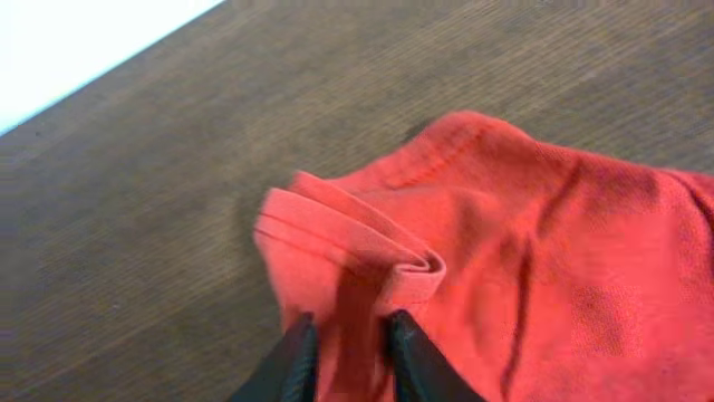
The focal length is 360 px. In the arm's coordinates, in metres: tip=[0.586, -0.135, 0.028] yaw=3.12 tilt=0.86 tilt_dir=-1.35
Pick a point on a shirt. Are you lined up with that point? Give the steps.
Shirt: pixel (351, 325)
Where the gripper would land if it went straight down: (363, 331)
Gap right in the picture: about -0.003 m
Gap up in the picture: about 0.002 m
Picture right, in the arm's axes = (cos(yaw), sin(yaw)) = (cos(3.12), sin(3.12)) = (-1.000, 0.022)
Picture up, in the arm's axes = (-sin(yaw), cos(yaw)) = (-0.022, -1.000)
Move = gap right * picture right + gap up * picture up = -0.003 * (-1.000, 0.022) + 0.002 * (-0.022, -1.000) = (0.003, -0.002) m
New position = tip + move = (0.586, -0.135) + (0.003, -0.002) = (0.589, -0.137) m
Distance to move = sqrt(0.003^2 + (-0.002)^2) = 0.004 m
Lined up (within 0.02 m)? 0.004 < 0.02, so yes
